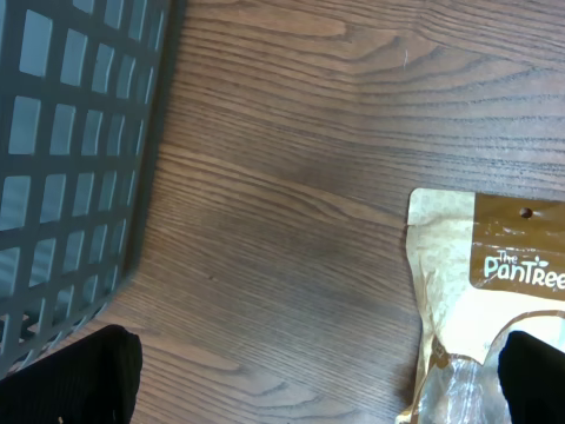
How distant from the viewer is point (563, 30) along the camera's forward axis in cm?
23.5

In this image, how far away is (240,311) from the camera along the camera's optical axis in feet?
1.059

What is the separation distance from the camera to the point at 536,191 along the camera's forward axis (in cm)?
24.9

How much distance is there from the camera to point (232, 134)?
30.8cm

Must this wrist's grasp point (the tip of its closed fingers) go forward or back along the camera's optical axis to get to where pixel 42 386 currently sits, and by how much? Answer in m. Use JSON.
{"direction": "back", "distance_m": 0.025}

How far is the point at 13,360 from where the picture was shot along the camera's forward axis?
218mm

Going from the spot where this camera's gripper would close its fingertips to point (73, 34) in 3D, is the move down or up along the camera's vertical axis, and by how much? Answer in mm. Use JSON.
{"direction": "up", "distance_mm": 120}

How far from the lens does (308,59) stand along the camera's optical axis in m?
0.284

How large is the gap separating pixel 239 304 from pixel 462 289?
0.175 metres

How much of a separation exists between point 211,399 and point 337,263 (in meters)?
0.170

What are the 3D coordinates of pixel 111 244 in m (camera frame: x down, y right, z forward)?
(0.023, -0.119, 0.279)

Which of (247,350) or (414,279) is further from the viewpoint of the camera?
(247,350)

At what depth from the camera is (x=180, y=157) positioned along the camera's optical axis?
0.322 m

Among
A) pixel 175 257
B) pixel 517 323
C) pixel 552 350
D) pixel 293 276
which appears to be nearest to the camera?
pixel 552 350

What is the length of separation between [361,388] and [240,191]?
0.607 feet

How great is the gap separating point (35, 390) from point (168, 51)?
0.928 ft

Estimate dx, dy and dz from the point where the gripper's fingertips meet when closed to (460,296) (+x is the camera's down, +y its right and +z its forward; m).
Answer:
(0.021, 0.109, 0.145)

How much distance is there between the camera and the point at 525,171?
0.820 feet

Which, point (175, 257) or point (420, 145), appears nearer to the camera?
point (420, 145)

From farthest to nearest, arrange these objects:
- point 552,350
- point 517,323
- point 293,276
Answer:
point 293,276 → point 517,323 → point 552,350

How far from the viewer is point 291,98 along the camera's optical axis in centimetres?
29.1

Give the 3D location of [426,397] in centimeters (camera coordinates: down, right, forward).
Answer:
(12.7, 9.9, 25.2)

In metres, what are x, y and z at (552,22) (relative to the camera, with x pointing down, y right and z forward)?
(-0.126, 0.179, 0.236)

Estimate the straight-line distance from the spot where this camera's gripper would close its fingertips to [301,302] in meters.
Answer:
0.215

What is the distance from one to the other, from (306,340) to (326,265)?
6.6cm

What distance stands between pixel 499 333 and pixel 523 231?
70mm
